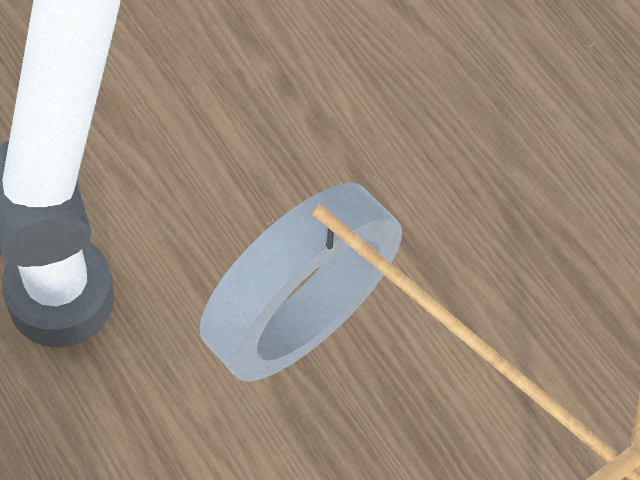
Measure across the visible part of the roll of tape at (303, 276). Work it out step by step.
Actual size ≈ 10.0 cm
Edges: (221, 359), (378, 202)
Apparent size = sqrt((378 - 221)^2 + (359 - 202)^2) = 222 px
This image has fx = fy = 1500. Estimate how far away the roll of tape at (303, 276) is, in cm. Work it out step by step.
Distance from the camera = focal length * actual size / apparent size = 1500 * 10.0 / 222 = 67.6 cm
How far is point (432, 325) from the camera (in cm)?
98.1
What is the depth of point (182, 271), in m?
0.993
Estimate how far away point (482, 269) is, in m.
1.002
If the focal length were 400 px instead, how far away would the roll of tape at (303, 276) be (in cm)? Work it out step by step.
Distance from the camera = focal length * actual size / apparent size = 400 * 10.0 / 222 = 18.0 cm
